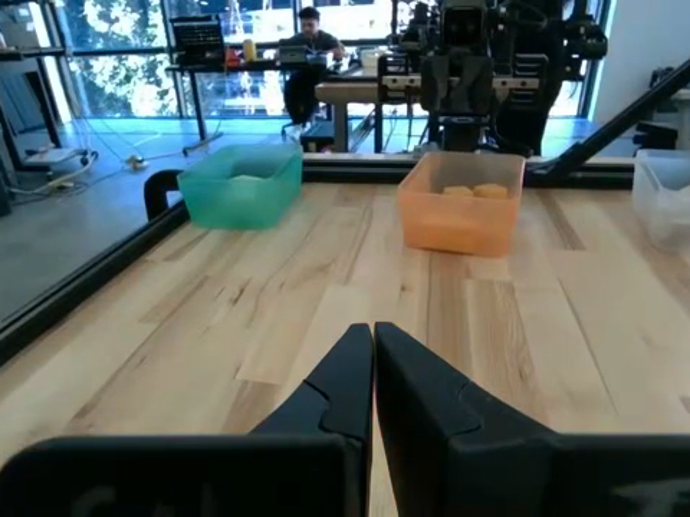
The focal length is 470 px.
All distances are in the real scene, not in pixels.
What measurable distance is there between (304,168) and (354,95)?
1.261 m

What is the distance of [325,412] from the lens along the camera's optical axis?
0.064 metres

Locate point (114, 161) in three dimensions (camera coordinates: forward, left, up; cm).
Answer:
(400.2, 202.5, 85.2)

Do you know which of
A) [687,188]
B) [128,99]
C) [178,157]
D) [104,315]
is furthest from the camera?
[128,99]

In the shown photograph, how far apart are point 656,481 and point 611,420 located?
0.313m

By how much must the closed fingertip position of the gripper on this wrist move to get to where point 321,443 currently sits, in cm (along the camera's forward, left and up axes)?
(-7.4, 0.8, 0.6)

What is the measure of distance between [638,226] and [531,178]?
172 mm

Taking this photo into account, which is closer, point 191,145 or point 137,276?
point 137,276

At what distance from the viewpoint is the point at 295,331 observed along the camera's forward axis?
0.393 meters

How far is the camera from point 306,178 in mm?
768

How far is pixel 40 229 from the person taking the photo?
9.129 ft

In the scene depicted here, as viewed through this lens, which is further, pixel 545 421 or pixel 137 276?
pixel 137 276

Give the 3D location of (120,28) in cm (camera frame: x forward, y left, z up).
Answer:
(423.6, 209.2, 214.5)

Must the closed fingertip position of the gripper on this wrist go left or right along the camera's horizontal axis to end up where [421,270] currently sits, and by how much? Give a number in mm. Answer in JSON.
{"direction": "right", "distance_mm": 73}

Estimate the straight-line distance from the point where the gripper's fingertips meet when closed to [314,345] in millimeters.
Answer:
271

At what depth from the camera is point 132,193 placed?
10.948ft

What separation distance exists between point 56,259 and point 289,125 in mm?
2615

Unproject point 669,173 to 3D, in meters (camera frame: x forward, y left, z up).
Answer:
(0.616, -0.421, 0.111)

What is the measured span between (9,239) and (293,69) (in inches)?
94.03

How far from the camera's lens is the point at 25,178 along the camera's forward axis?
3.572 m

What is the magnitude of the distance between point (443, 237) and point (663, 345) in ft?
0.729

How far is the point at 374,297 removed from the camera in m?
0.439

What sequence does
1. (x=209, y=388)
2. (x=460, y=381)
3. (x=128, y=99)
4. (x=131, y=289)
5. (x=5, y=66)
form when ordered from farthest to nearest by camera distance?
1. (x=128, y=99)
2. (x=5, y=66)
3. (x=131, y=289)
4. (x=209, y=388)
5. (x=460, y=381)

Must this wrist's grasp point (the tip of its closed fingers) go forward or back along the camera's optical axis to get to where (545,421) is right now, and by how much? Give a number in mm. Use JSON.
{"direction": "forward", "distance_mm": 190}

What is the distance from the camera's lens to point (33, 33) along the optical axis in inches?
137.62

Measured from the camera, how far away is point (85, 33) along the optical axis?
14.006 ft

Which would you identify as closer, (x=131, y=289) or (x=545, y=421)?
(x=545, y=421)
